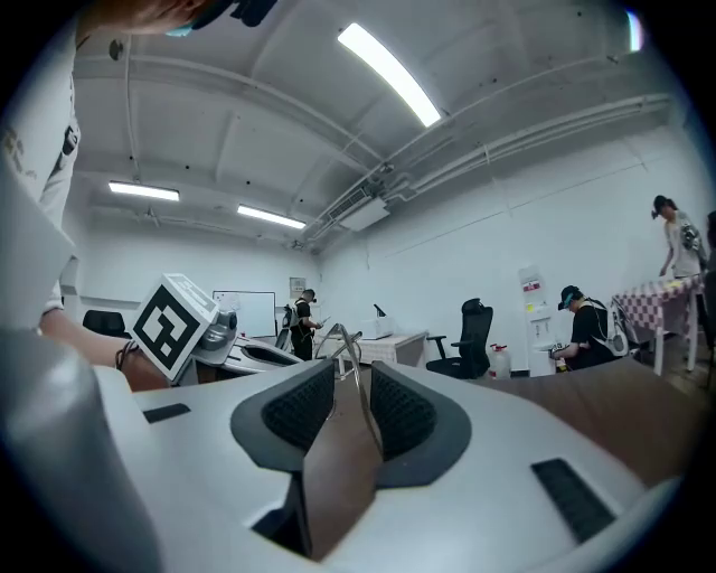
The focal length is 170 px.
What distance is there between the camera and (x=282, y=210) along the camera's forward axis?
10.142 ft

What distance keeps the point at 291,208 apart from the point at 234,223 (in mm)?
1346

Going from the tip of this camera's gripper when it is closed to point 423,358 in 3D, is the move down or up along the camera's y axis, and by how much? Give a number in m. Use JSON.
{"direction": "down", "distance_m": 1.178}

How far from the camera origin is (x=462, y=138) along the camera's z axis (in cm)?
182.8

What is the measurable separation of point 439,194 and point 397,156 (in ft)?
3.039

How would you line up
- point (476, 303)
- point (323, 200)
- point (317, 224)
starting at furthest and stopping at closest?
1. point (317, 224)
2. point (323, 200)
3. point (476, 303)

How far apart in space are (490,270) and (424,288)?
38.98 inches

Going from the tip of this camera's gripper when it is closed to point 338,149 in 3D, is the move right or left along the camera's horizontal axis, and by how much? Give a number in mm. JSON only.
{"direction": "left", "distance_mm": 210}

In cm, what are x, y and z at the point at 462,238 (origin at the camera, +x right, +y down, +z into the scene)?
(156.9, -59.8, 215.8)

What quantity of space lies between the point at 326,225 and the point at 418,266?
7.117ft

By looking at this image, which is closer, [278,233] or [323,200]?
[323,200]

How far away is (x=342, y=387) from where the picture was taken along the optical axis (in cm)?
71.1

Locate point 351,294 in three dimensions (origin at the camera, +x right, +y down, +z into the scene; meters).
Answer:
(-0.041, 0.321, 3.729)

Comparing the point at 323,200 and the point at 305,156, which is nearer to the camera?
the point at 305,156

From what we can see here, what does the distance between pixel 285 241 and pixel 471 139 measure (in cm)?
424.1

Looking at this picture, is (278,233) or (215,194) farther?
(278,233)

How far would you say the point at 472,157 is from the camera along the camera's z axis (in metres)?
1.561

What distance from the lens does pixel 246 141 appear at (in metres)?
1.727

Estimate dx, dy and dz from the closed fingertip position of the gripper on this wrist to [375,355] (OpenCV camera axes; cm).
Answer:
(26.1, 82.7, 177.3)

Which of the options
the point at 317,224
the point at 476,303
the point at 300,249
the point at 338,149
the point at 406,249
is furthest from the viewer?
the point at 300,249

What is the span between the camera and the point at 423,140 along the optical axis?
80.44 inches

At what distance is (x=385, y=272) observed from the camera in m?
3.140

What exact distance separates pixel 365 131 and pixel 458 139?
1347mm

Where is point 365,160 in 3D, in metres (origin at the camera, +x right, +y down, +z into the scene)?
(0.194, -1.999, 2.478)

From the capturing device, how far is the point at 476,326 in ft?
5.075

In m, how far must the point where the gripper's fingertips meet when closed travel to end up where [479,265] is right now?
2.520

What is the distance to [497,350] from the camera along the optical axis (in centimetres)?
145.6
